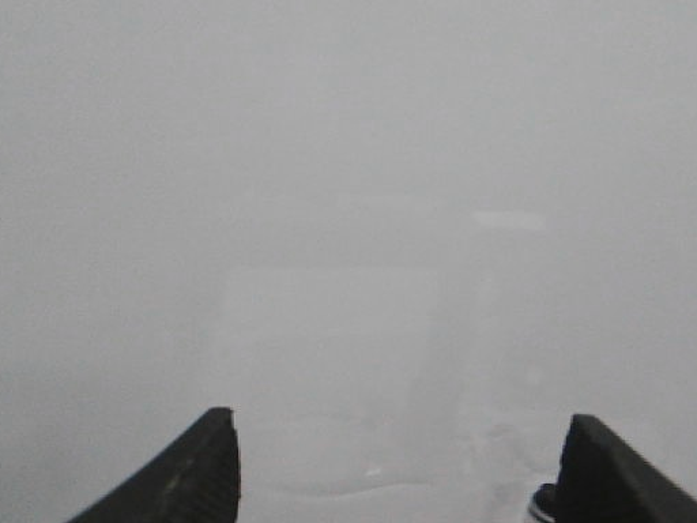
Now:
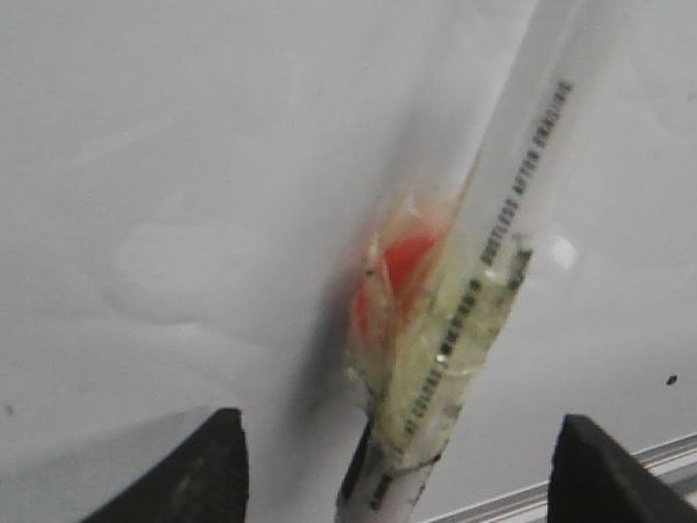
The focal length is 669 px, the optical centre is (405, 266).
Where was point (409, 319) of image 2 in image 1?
out of view
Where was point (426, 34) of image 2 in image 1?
[483, 518]
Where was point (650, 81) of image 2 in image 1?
hidden
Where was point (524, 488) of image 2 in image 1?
out of view
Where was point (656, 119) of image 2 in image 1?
hidden
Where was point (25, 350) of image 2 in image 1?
out of view
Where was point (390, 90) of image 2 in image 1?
out of view
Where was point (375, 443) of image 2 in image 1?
out of view
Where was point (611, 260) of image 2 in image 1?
out of view
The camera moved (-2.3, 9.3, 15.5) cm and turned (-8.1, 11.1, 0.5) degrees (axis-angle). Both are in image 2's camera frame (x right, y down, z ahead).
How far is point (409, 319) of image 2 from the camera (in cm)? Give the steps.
Same point in image 1: out of view, so can't triangulate
Estimated depth ≈ 11.5 cm
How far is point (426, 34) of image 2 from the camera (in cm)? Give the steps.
Same point in image 1: (483, 518)
Lens distortion: small
Without the rotation = (483, 518) rotated by (8.1, -11.1, -0.5) degrees = (354, 414)
Parallax in y = 414 − 34 = 380 px
Pixels from centre = 414 − 266 = 148 px
Depth = (focal length × move down − pixels from centre × move ahead) ÷ parallax = (669 × 9.3 − 148 × 15.5) ÷ 380 = (6221.7 − 2294) ÷ 380 = 3927.7 ÷ 380 = 10.3 cm
